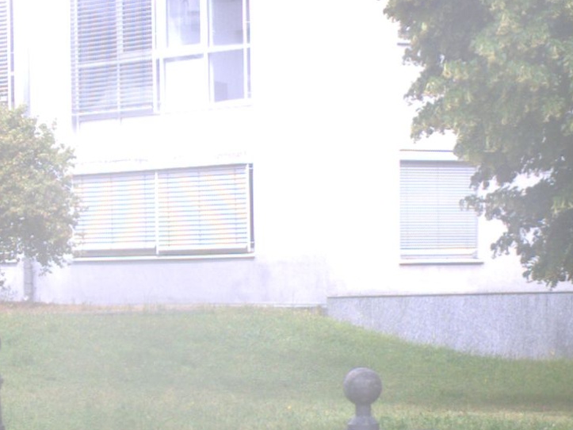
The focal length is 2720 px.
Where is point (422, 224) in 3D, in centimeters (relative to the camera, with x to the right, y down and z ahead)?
(190, 14, 3795)

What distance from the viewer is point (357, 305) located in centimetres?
3729

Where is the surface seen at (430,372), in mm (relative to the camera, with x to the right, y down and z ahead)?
(1655, 1794, 31178)

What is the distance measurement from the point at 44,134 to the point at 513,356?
7.42 metres

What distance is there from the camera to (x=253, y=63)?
135 feet

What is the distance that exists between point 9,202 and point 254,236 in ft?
12.7

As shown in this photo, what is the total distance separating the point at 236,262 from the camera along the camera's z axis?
39.4m

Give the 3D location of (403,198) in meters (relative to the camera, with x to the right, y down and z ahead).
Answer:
(1.62, -0.22, 37.83)

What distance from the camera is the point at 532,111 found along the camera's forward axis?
21385 millimetres

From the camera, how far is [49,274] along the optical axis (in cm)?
4311

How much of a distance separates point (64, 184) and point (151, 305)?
6.80 feet

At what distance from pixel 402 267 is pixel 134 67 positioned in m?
6.01

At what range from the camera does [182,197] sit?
40.3m

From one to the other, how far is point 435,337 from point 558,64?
17.2 m

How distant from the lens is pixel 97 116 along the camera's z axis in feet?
138

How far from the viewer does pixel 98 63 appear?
42050 millimetres

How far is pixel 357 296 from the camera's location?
3741 cm
